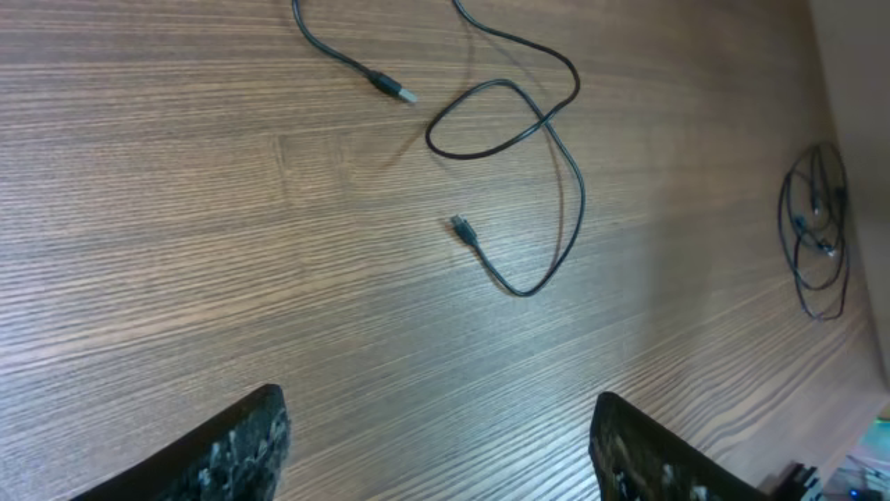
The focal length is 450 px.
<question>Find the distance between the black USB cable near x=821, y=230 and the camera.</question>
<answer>69.7 cm</answer>
